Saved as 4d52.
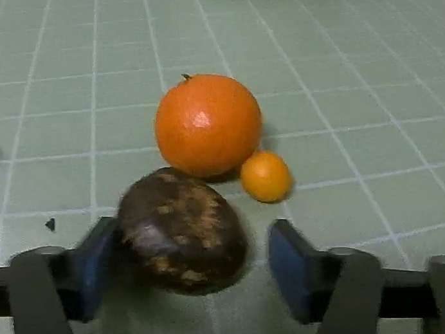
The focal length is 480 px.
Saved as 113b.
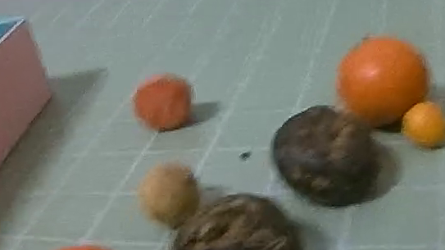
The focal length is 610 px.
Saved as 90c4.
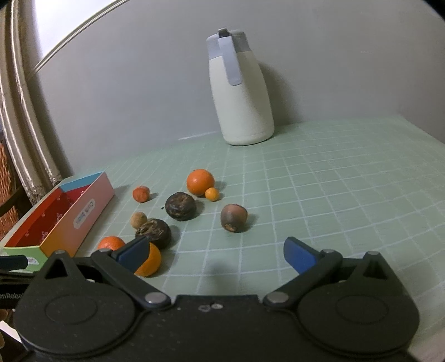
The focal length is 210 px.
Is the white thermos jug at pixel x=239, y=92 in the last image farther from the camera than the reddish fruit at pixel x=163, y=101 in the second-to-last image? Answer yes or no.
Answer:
yes
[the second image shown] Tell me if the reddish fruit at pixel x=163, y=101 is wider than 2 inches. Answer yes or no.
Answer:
no
